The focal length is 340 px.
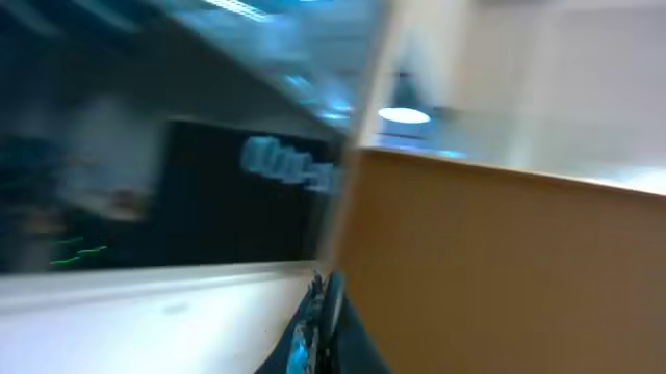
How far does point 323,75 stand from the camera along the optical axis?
941mm

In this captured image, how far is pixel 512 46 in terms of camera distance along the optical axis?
1.831 m

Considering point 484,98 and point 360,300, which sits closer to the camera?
point 360,300

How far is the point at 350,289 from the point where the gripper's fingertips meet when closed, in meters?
0.987

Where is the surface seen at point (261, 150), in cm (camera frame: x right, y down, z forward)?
(-16.7, -8.7, 78.6)

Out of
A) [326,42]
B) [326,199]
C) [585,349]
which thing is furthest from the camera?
[326,199]

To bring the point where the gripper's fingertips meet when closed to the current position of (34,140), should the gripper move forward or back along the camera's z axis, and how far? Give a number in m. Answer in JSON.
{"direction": "forward", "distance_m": 0.334}

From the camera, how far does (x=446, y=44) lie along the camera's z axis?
1767 millimetres

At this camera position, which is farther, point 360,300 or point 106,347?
point 360,300

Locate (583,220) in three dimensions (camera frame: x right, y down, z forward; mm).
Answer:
(561, 75, 752)

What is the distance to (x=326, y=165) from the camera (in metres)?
1.035

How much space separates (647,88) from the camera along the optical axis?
1548mm

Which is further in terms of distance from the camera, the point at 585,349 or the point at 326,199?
the point at 326,199

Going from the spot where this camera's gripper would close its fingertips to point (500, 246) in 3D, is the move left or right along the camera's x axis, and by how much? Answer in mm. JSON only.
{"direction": "right", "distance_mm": 415}

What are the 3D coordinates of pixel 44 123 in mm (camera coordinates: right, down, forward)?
(-376, -84, 434)

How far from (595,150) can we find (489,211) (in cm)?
113.9

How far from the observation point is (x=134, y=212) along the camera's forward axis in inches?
21.81

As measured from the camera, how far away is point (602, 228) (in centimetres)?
73.3

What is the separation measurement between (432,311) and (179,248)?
0.656m

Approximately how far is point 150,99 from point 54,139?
5.77 inches

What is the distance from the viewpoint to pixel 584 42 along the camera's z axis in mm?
1692

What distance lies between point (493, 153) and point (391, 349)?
1.241 metres

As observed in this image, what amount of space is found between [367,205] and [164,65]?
0.671m

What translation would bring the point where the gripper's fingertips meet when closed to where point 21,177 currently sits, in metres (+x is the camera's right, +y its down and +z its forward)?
(-0.396, -0.047, 0.330)

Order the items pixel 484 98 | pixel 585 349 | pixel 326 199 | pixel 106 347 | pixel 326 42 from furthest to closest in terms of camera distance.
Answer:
pixel 484 98, pixel 326 199, pixel 326 42, pixel 585 349, pixel 106 347

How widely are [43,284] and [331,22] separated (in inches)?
33.66

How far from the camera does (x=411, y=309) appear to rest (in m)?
0.938
